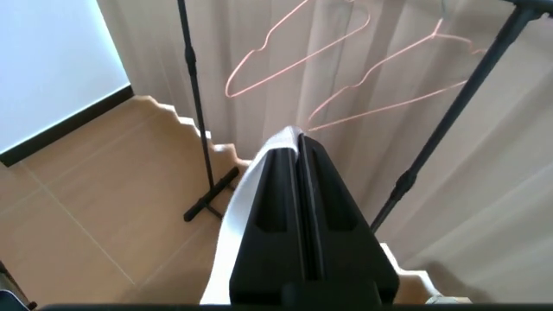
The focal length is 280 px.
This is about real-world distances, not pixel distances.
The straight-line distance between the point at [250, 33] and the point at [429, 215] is 0.941 metres.
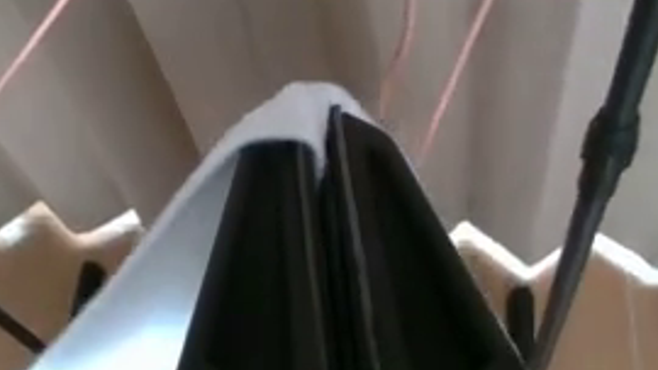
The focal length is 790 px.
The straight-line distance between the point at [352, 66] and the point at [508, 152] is 0.275 metres.
